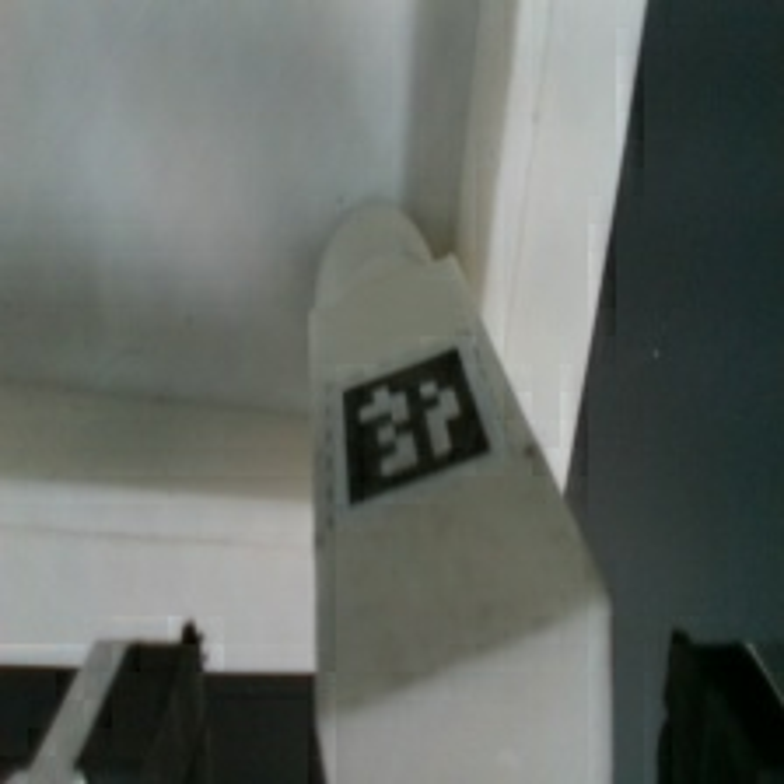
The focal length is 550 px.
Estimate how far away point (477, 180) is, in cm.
13.1
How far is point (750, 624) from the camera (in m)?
0.202
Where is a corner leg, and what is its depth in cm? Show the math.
Position in the image: (439, 526)
Edges: (315, 498), (560, 493)
Span in pixels = √((560 - 315)² + (498 - 493)²) = 245 px
True span ≈ 3.3 cm
Depth = focal length × true span / span in pixels = 550 × 3.3 / 245 = 7.4 cm
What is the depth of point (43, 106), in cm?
12.4
